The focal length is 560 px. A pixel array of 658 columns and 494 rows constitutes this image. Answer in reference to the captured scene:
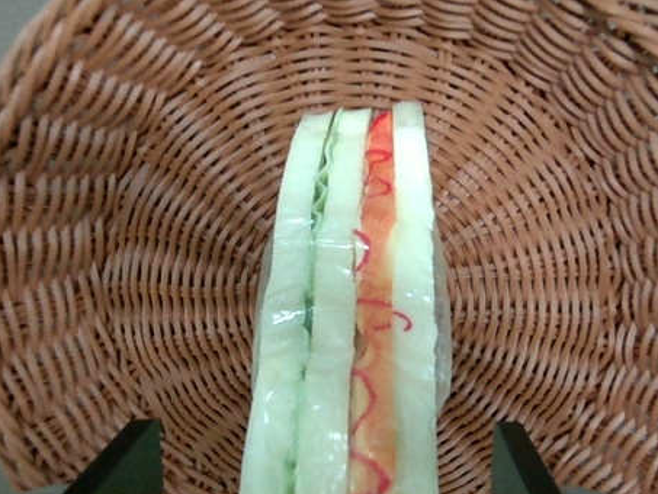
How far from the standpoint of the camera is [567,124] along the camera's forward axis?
0.220 meters

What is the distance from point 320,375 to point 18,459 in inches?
5.67

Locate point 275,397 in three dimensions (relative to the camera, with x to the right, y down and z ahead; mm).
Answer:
(-14, 39, 147)

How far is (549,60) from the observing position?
0.201 meters

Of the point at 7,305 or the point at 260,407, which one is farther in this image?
the point at 7,305

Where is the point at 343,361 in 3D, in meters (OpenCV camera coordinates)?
(0.004, 0.030, 0.149)

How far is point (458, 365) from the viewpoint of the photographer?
0.777ft

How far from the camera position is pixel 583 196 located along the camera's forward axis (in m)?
0.221

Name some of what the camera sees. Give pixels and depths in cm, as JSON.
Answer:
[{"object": "sandwich", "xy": [347, 345], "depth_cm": 15.2}]

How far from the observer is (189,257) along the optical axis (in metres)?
0.242

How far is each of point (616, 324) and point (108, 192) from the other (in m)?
0.221

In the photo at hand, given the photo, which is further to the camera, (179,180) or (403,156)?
(179,180)

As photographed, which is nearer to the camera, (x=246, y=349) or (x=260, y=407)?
(x=260, y=407)

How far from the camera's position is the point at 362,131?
196mm

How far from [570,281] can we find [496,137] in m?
0.067

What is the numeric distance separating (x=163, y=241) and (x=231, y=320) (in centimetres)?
4.4

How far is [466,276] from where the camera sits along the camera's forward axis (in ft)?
0.747

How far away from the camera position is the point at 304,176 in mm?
187
